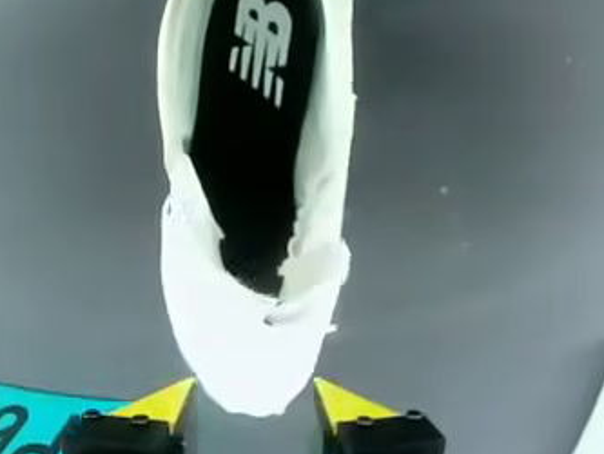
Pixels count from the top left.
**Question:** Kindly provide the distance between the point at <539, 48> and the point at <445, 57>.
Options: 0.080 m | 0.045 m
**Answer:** 0.080 m

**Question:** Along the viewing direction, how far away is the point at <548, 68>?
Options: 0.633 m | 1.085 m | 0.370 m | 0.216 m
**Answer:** 0.216 m

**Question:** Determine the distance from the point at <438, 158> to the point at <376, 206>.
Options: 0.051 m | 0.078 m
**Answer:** 0.051 m

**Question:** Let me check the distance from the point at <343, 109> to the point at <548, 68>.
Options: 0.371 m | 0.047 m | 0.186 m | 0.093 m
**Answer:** 0.186 m

